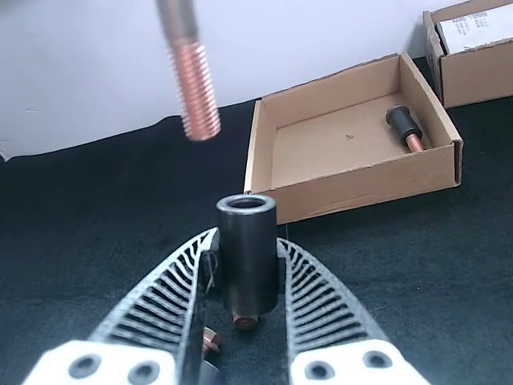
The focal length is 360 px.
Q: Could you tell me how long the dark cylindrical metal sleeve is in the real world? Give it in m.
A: 0.043 metres.
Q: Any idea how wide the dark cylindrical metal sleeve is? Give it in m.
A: 0.020 metres.
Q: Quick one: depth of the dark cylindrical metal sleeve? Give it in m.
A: 0.121 metres.
